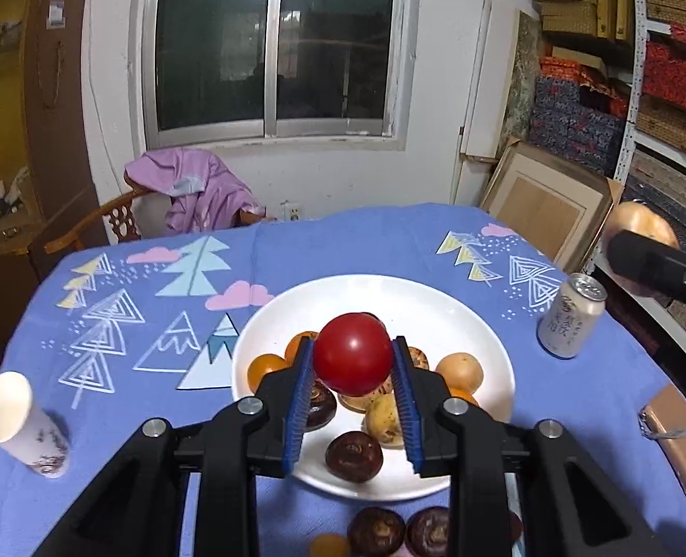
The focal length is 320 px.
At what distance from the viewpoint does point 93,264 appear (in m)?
0.412

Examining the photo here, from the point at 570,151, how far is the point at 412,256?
1.213m

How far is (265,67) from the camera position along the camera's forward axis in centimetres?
107.6

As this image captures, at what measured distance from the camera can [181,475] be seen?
6.3 cm

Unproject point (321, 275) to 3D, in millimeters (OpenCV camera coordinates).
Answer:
(-29, -4, 426)

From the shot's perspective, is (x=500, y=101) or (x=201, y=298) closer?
(x=201, y=298)

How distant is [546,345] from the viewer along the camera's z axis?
12.70 inches

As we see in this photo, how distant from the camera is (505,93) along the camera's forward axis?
119.9 cm

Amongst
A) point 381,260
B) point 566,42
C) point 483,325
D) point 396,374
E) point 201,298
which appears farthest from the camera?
point 566,42

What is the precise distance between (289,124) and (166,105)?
1.868 ft

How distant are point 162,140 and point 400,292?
130.8cm

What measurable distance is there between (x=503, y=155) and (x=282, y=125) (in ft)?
3.439

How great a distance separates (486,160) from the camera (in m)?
1.384

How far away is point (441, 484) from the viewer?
6.96 inches

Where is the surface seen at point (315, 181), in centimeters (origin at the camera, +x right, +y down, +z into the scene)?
(-11.9, -41.4, 132.4)

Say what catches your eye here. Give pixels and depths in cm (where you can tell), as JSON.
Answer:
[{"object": "tan purse", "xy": [677, 440]}, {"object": "paper cup", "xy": [20, 424]}, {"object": "drink can", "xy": [570, 316], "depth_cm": 28.7}, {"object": "white plate", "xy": [460, 310], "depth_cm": 33.9}, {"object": "red tomato", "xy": [352, 353], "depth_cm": 10.7}]

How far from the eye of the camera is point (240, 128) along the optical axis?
3.982 ft

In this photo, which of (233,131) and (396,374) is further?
(233,131)
